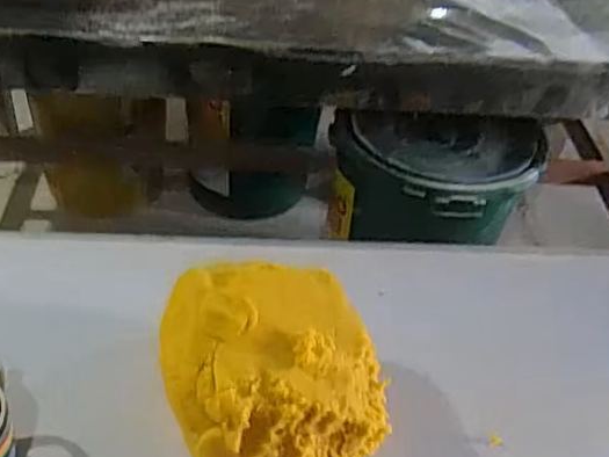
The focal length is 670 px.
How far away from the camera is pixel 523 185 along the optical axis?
1518 millimetres

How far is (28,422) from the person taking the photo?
605 mm

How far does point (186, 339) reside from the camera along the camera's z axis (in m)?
0.579

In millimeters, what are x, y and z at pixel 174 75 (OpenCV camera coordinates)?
(-383, -427, 1976)

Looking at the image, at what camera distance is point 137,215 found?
2172mm

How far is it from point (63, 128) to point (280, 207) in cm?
70.6

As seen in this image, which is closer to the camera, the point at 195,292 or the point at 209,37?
the point at 195,292

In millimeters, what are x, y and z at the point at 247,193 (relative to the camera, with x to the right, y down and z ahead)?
(-186, -101, 2109)

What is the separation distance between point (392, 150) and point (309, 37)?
1.213 ft

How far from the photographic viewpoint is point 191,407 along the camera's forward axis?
0.572m

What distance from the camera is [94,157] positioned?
2.089 m

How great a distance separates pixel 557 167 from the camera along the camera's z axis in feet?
7.212

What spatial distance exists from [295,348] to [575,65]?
1019mm

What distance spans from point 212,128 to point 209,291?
1511 mm

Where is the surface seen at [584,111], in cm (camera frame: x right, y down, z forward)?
(52.1, -20.9, 143.9)

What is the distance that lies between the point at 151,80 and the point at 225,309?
1.543m

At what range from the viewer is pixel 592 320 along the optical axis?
0.851 meters

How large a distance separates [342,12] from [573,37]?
0.432m

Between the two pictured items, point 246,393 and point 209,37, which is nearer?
point 246,393

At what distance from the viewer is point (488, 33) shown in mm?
1409
